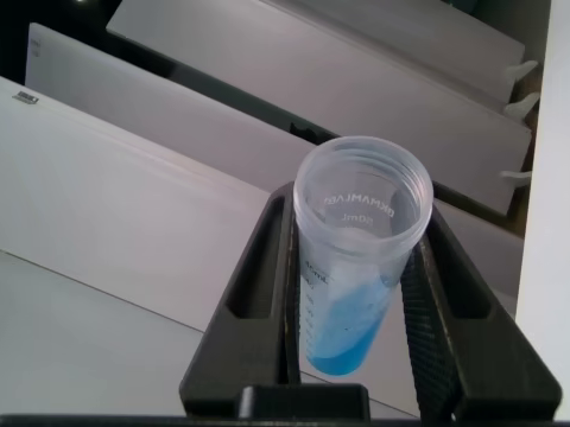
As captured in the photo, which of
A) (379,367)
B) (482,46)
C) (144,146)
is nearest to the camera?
(144,146)

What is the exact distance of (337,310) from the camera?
110 mm

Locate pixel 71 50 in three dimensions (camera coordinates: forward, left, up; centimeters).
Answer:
(111.8, 60.2, 46.3)

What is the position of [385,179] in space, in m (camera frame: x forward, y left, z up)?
(0.103, -0.027, 0.009)

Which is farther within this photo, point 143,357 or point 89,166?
point 143,357

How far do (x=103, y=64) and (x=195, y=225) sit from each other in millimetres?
571

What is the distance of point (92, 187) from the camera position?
95.2 cm

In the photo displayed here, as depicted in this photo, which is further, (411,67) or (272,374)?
(411,67)

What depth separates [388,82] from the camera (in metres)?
1.55

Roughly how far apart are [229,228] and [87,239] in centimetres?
38.6

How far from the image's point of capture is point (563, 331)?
0.933 ft

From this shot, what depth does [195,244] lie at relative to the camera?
96.1 centimetres

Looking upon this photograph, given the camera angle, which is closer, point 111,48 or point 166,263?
point 166,263

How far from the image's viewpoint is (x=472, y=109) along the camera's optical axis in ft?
5.16

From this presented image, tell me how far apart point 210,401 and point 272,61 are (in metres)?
1.59

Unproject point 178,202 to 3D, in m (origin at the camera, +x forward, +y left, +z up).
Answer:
(0.924, 0.249, 0.027)

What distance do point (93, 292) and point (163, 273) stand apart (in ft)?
0.72

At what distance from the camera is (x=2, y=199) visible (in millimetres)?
1014

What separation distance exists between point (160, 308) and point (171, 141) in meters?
0.48

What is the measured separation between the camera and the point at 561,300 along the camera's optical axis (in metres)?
0.30

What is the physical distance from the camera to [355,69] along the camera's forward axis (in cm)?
154.1

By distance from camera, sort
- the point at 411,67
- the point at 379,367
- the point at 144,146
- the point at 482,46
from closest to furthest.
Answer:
the point at 144,146
the point at 379,367
the point at 411,67
the point at 482,46

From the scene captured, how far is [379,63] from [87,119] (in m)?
1.13
